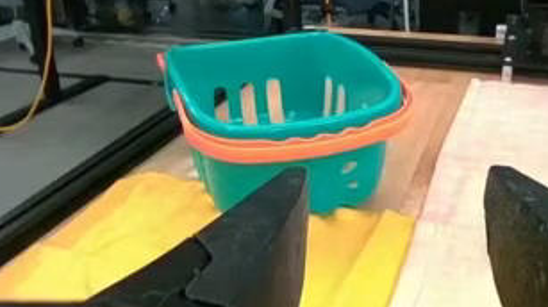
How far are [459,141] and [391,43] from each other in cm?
29.4

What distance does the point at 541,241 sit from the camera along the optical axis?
77 mm

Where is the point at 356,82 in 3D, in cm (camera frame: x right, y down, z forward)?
(7.1, -6.1, 49.0)

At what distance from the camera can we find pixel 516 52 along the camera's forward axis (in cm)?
69.6

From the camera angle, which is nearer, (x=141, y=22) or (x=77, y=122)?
(x=77, y=122)

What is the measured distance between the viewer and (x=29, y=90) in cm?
311.7

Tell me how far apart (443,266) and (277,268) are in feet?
1.02

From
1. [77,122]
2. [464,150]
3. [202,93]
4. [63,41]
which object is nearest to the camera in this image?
[464,150]

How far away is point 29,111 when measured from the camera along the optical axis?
2.75 metres

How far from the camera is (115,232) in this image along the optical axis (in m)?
0.44

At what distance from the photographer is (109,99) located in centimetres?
297.6

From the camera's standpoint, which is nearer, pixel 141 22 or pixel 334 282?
pixel 334 282

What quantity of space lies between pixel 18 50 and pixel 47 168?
179.3cm

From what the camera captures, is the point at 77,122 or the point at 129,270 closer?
the point at 129,270

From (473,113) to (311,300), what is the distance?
0.33 m

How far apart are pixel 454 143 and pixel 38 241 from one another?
0.35 m

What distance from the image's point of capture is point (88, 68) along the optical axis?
11.220 feet

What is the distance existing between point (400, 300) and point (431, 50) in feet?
1.59

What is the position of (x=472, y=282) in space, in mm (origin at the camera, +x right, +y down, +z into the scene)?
(122, 80, 353)

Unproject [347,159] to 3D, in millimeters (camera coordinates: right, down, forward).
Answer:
(52, 4, 401)

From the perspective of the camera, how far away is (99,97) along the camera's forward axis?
3.01 meters

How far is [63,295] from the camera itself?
37.9 cm

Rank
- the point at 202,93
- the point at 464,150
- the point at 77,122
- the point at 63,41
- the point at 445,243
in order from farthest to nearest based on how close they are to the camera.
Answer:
the point at 63,41 → the point at 77,122 → the point at 202,93 → the point at 464,150 → the point at 445,243
